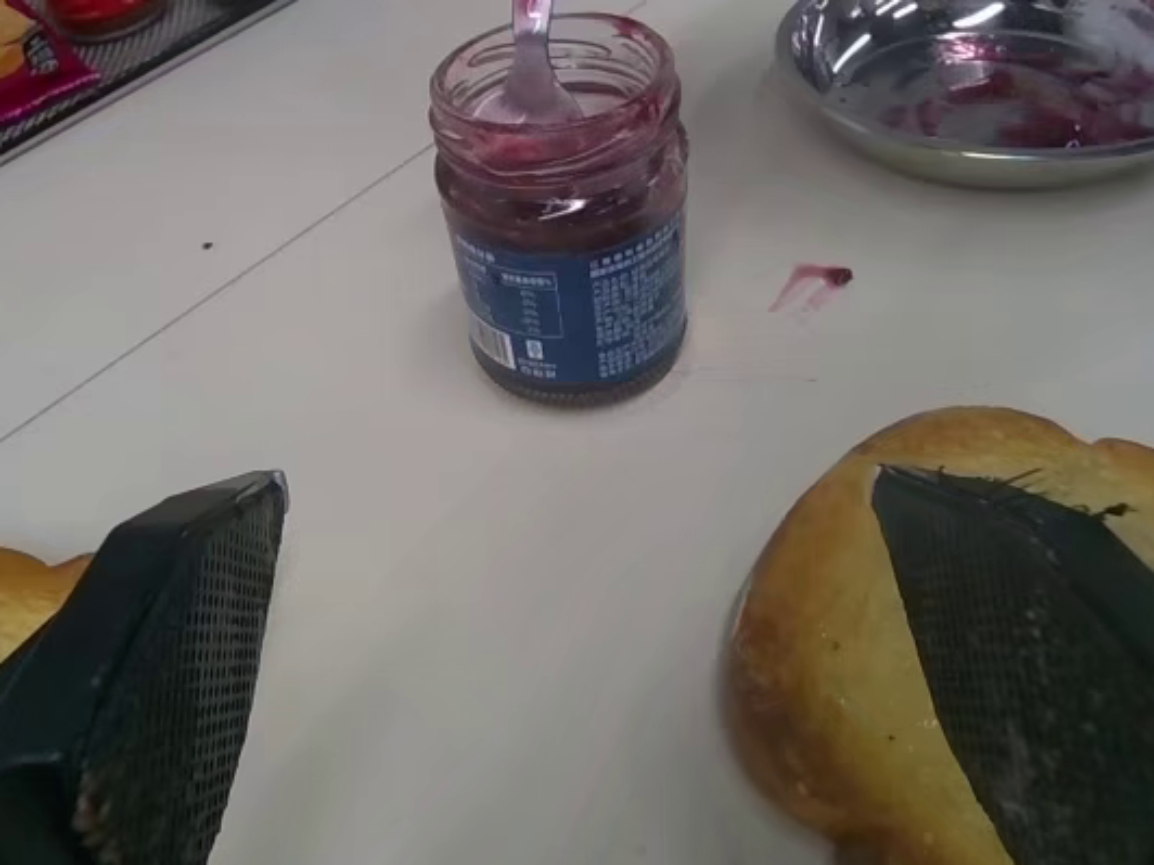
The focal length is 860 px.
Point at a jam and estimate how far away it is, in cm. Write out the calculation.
Location: (562, 211)
Edges: (447, 220), (685, 201)
Size in the image = sqrt((685 - 447)**2 + (220 - 201)**2) = 239 px
Physical size ~ 5.3 cm
Distance = focal length * physical size / size in the image = 860 * 5.3 / 239 = 19.1 cm
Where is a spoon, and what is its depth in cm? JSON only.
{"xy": [534, 96], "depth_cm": 18.0}
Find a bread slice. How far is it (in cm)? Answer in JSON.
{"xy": [834, 720], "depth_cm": 14.0}
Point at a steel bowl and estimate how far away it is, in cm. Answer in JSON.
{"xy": [996, 68], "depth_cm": 29.3}
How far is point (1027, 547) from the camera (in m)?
0.07
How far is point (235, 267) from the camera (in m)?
0.28
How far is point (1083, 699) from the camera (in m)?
0.07
